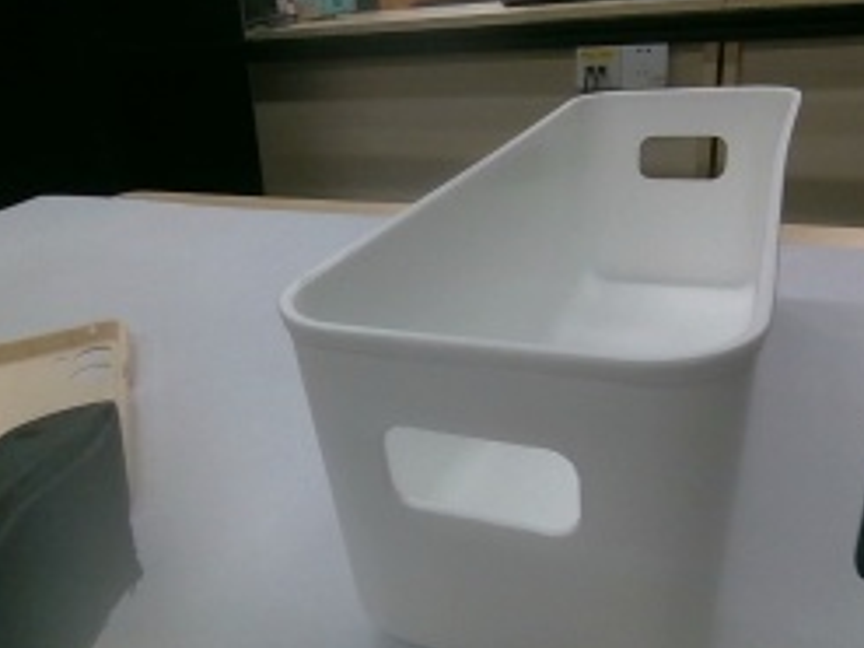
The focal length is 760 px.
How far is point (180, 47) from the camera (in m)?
1.438
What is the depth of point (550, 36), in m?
1.138
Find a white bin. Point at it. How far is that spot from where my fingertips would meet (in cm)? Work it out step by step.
Where the fingertips would meet: at (481, 435), depth ≈ 11.2 cm
White bin: at (564, 281), depth ≈ 37.3 cm
Ahead = object depth - fingertip depth = 37.3 - 11.2 = 26.1 cm
Right of the fingertips ≈ 6.2 cm
Down from the fingertips ≈ -5.6 cm
Straight-line distance = √(ahead² + right² + down²) = √(26.1² + 6.2² + (-5.6)²) = 27.4 cm
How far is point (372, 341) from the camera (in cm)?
14.5
